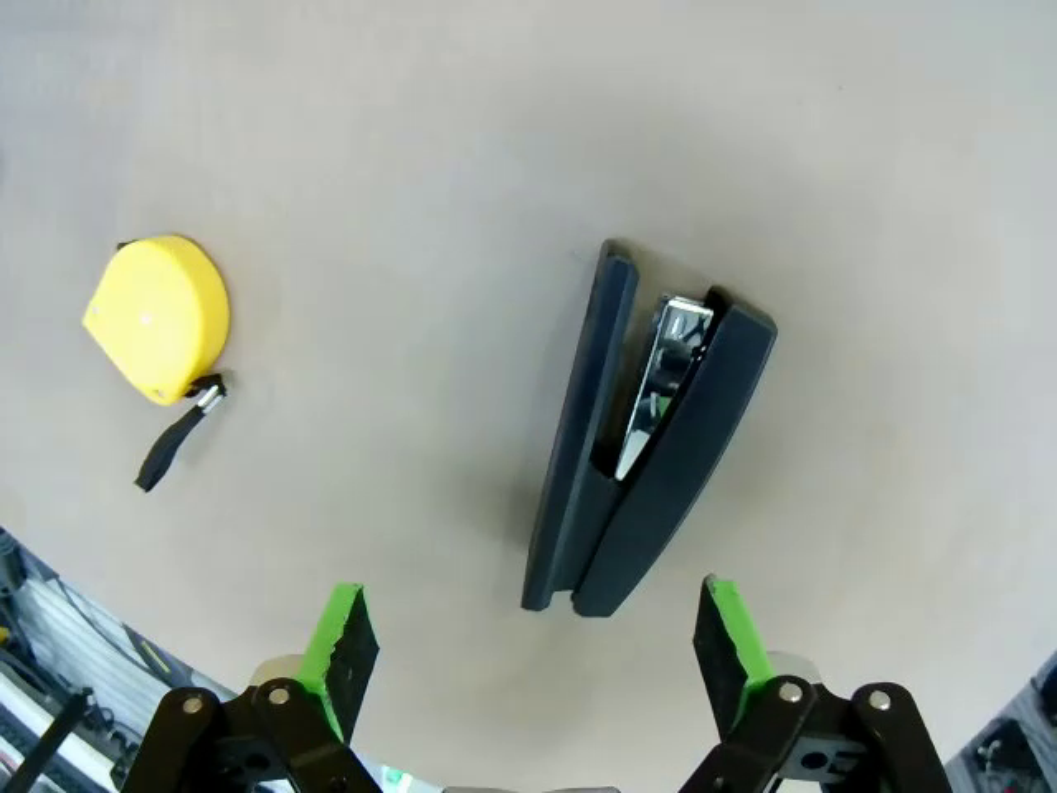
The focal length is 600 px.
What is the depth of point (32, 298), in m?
0.219
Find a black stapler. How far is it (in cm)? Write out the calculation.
Location: (621, 488)
Endpoints: (560, 423), (717, 461)
Span in the image = √((717 − 560)² + (461 − 423)²) = 162 px
True span ≈ 4.8 cm
Depth = focal length × true span / span in the image = 600 × 4.8 / 162 = 17.8 cm
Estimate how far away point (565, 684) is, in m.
0.246
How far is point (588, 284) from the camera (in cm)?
18.5
